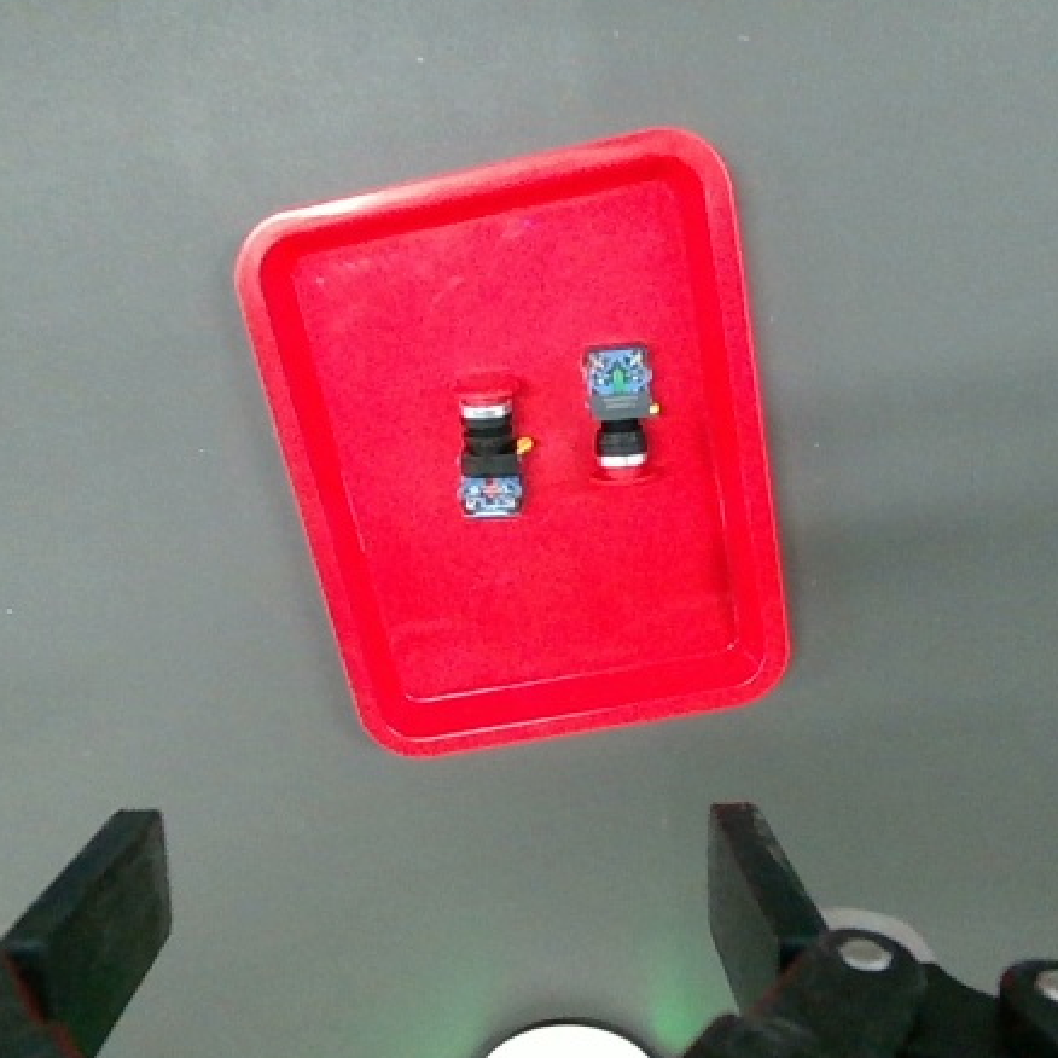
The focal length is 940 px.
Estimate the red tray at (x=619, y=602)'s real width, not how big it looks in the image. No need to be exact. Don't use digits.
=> twenty-six centimetres
